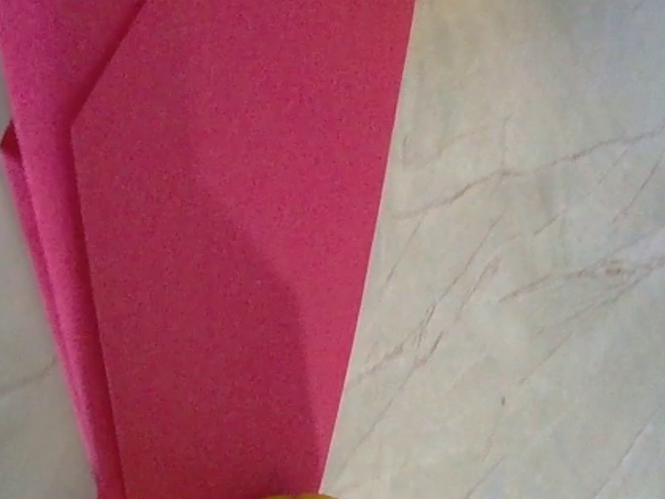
The point at (480, 487) and the layered plane at pixel (220, 232): which of them is farther from the lens?
=> the point at (480, 487)
For this image, determine the depth of the point at (569, 35).
=> 12.6cm
I need to know which of the point at (646, 67) and the point at (494, 182) is farther from the camera.
=> the point at (646, 67)
Check whether the point at (548, 156) lies at a greater depth than the point at (635, 144).
=> nope
Give an estimate of the distance between the layered plane at pixel (220, 232) and the point at (548, 156).
=> 7.6cm
So how far away from us is the point at (18, 181) in this picture?
=> 6.4cm
